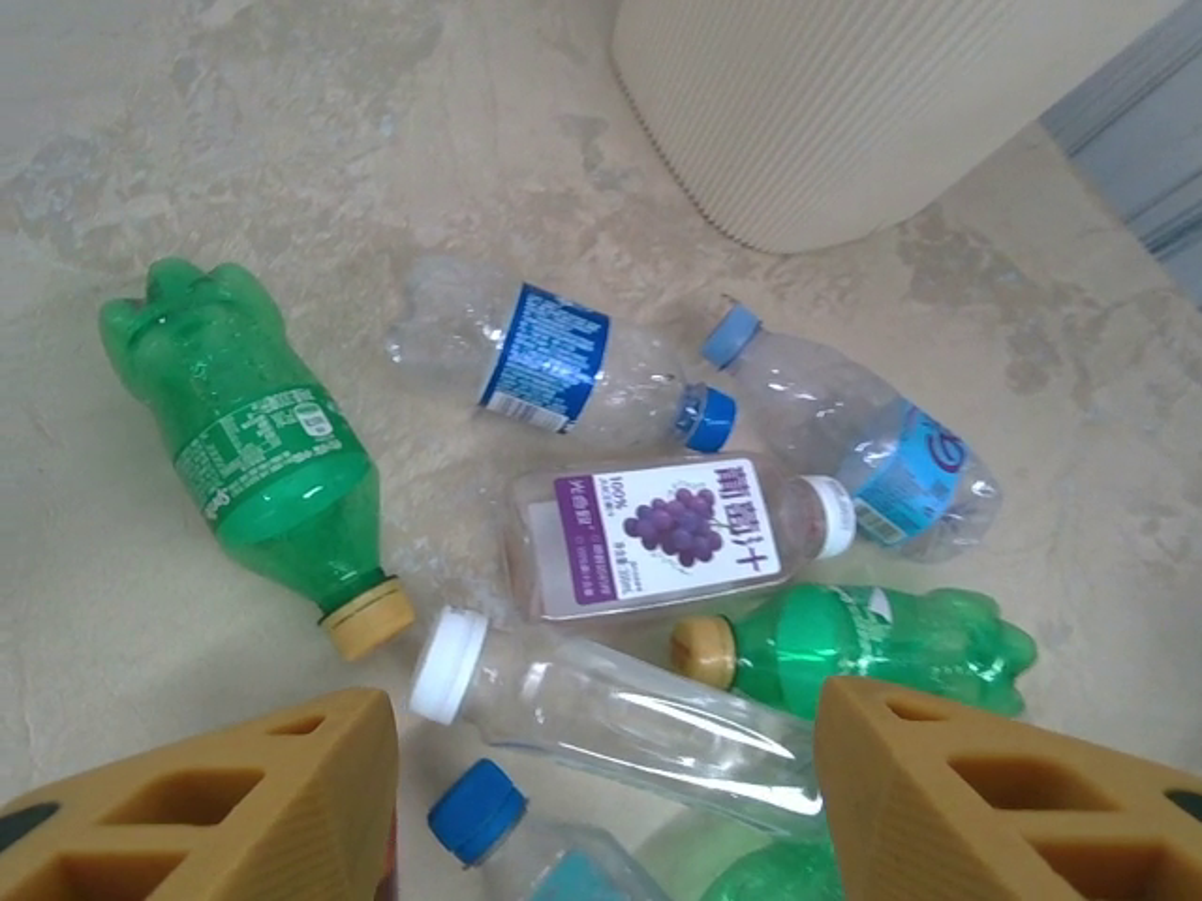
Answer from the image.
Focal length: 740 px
Query: Tap the white cap at (449, 665) on its right side, camera view. Does the white cap at (449, 665) end up farther or closer, relative to the grape-label bottle at (667, 541)?
Result: farther
Query: From the viewpoint of someone looking back toward the camera, is the green bottle at (254, 453) right of the grape-label bottle at (667, 541)?
Result: yes
Query: Sweeping your eyes left to right across the picture, which one do you see second, the white cap at (449, 665) or the green bottle at (254, 453)?
Result: the white cap
